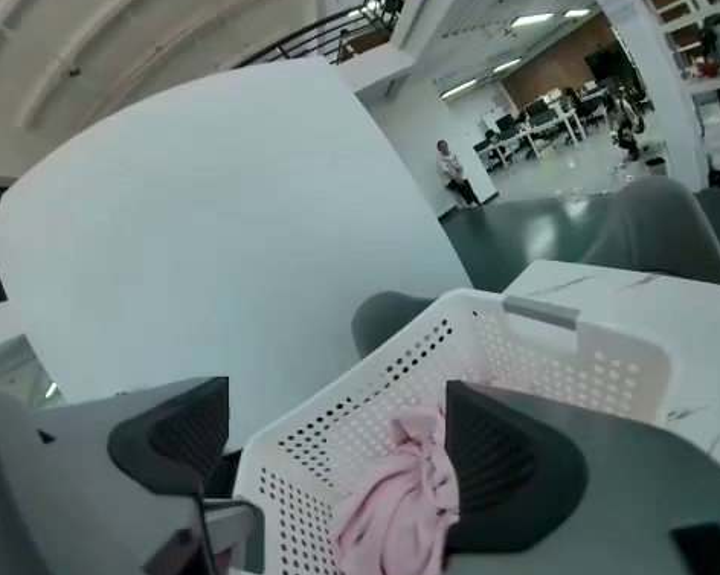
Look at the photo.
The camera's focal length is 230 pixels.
(1) How far away from the viewer does pixel (x=377, y=281) sit? Reply in plain English.
Solution: Maybe 1.44m.
(2) Depth reading at the basket @ (x=522, y=346)? Reply in plain English.
Solution: 0.24m from the camera.
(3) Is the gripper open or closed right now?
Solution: The gripper is open, with a wide gap between its two jaws.
(4) I'm wondering how far pixel (x=313, y=177) is from the basket @ (x=522, y=346). Reply in plain English.
Solution: Best guess: 1.31m.
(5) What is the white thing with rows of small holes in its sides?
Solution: A plastic basket
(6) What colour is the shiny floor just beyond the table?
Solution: The floor there is dark green.
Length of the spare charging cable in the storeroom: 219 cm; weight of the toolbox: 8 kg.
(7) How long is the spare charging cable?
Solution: 219 cm
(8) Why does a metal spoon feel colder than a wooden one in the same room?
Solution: Metal conducts heat away from your hand faster than wood does.
